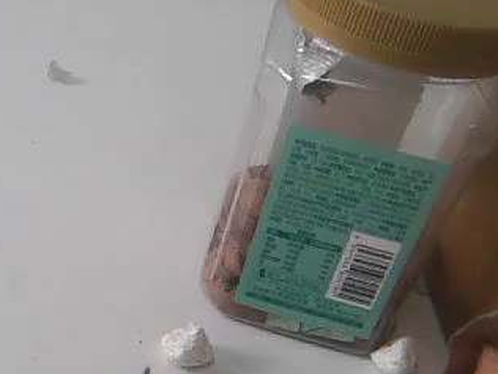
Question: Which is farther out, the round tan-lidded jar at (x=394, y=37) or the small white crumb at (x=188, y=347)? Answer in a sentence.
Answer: Seen from the camera, of the round tan-lidded jar at (x=394, y=37) and the small white crumb at (x=188, y=347) the further one is the small white crumb.

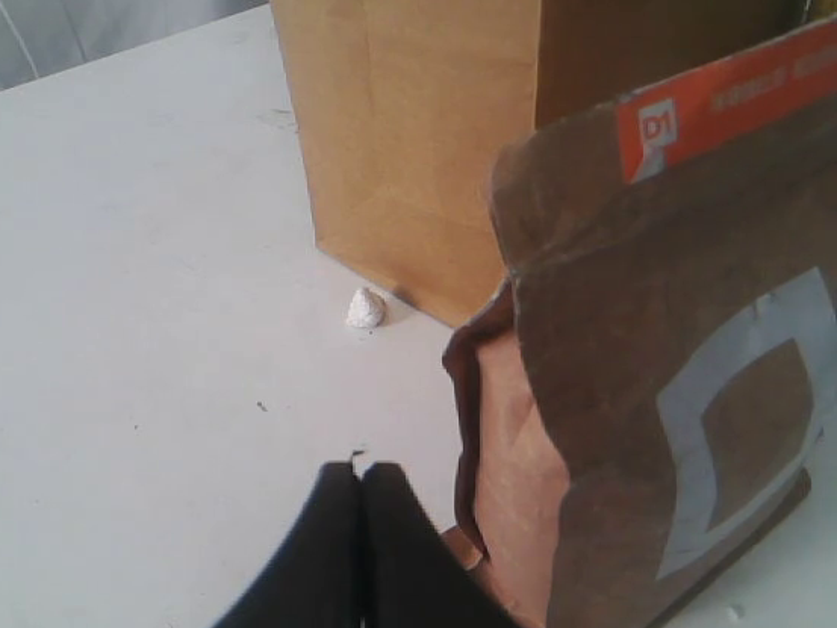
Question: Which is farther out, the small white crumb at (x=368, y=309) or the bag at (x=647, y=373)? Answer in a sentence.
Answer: Seen from the camera, of the small white crumb at (x=368, y=309) and the bag at (x=647, y=373) the further one is the small white crumb.

